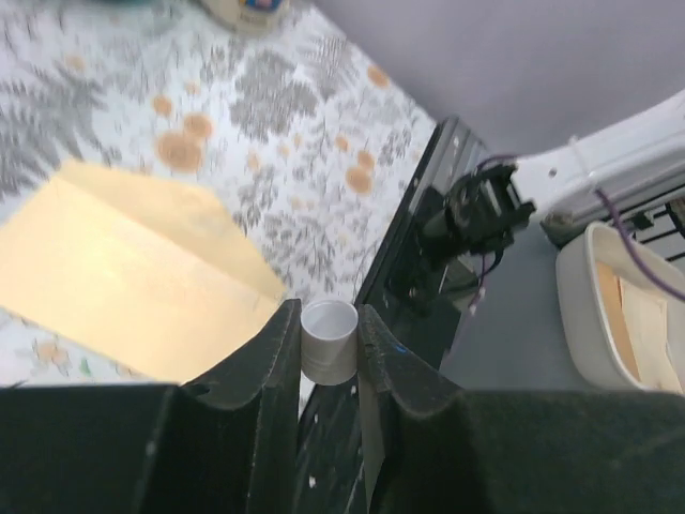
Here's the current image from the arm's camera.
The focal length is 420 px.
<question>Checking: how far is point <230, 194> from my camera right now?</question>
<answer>About 42.6 cm.</answer>
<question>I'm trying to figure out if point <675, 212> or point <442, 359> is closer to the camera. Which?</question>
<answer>Point <442, 359>.</answer>
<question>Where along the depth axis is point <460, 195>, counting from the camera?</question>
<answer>About 45.5 cm.</answer>
